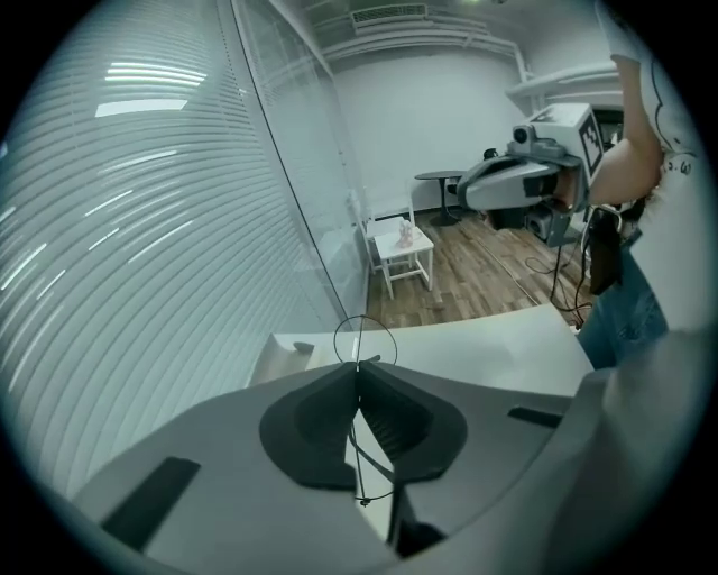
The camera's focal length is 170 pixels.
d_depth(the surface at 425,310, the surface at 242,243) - 84.7 centimetres.
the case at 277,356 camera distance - 27.9 centimetres.
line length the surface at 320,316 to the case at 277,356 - 42.1 centimetres.
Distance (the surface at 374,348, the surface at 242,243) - 37.9 centimetres.
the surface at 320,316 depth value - 70.0 centimetres.
